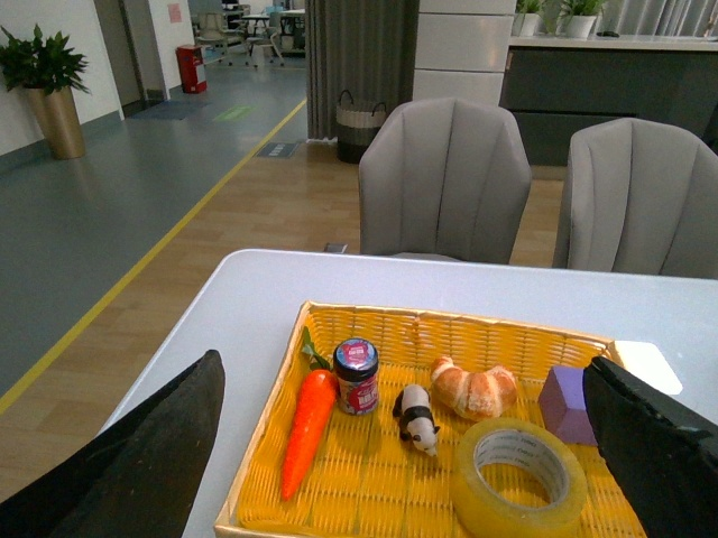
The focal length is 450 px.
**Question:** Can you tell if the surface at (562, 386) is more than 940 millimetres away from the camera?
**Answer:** No.

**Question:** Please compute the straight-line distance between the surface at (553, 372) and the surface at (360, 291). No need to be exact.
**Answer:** 341 millimetres.

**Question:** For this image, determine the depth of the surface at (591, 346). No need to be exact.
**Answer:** 536 millimetres.

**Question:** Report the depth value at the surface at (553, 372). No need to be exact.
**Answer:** 478 millimetres.

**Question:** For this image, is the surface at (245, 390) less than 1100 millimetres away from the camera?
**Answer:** Yes.

